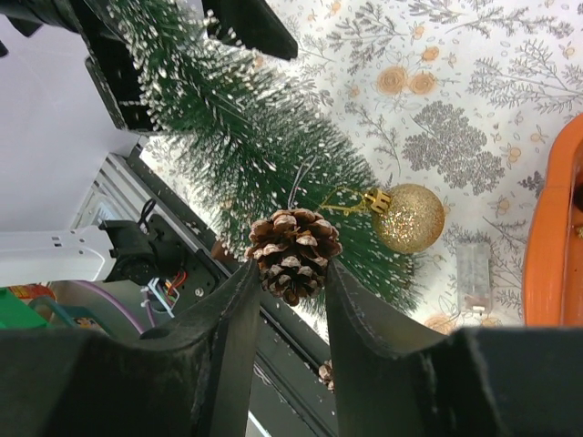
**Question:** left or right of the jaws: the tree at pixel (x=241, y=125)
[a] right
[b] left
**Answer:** [b]

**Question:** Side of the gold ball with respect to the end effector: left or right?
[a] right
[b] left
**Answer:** [a]

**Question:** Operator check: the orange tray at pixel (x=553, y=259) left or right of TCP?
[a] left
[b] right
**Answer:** [b]

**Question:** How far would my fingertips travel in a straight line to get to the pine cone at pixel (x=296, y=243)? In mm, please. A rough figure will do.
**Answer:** 17 mm

